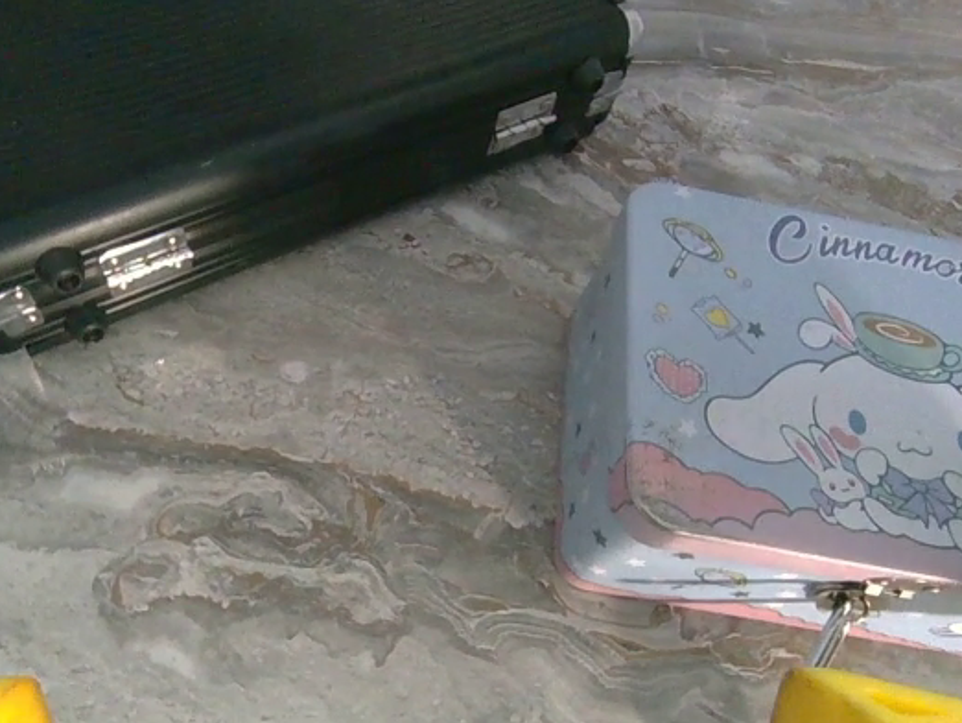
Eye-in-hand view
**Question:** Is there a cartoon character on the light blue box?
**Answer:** Yes, a white long-eared cartoon character is printed on it.

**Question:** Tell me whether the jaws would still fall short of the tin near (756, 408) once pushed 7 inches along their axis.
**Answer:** no

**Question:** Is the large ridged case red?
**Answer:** No, the large ridged case is black.

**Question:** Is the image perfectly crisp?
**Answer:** No, the image is a bit soft and grainy, though the main objects are clear enough to make out.

